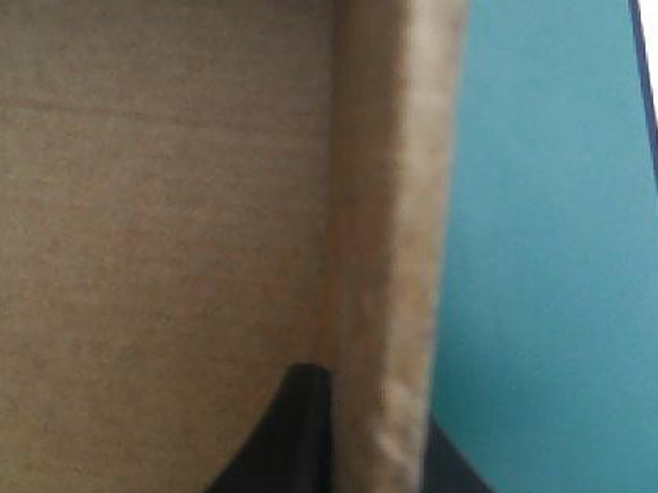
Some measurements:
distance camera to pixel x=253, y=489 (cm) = 8.4
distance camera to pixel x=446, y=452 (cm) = 9.3
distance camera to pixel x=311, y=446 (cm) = 9.4
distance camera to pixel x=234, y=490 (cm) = 8.4
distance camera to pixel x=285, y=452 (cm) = 9.1
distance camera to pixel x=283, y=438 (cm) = 9.5
